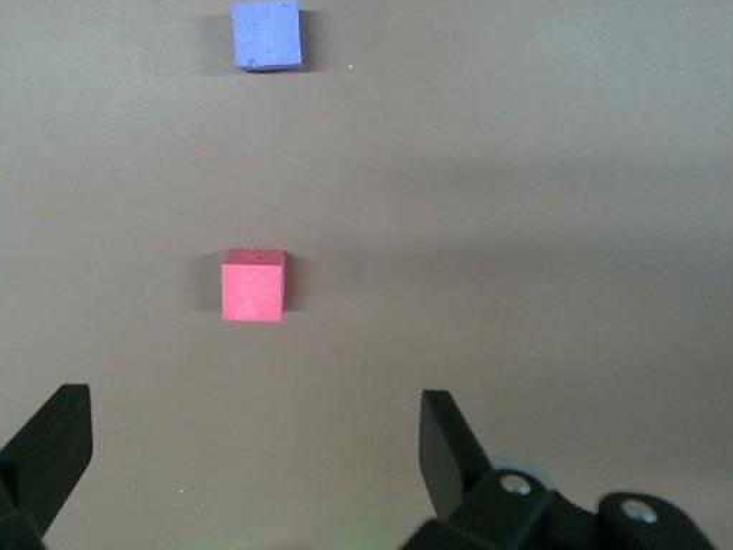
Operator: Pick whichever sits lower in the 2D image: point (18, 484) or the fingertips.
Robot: In the 2D image, point (18, 484) appears lower than the fingertips.
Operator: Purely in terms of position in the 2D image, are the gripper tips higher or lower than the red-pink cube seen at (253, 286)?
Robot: The gripper tips are lower in the 2D image.
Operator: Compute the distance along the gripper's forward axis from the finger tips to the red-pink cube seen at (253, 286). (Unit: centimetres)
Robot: 39.2 centimeters along the approach axis.
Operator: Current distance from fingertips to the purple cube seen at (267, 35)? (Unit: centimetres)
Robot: About 41.5 centimeters.
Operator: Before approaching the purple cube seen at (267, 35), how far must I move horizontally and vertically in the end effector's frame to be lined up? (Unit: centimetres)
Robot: Move the gripper 1.2 centimeters left and 19.1 centimeters up.
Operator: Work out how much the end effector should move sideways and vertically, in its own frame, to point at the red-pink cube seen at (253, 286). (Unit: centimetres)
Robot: You'd move 2.9 centimeters left and 4.9 centimeters down.
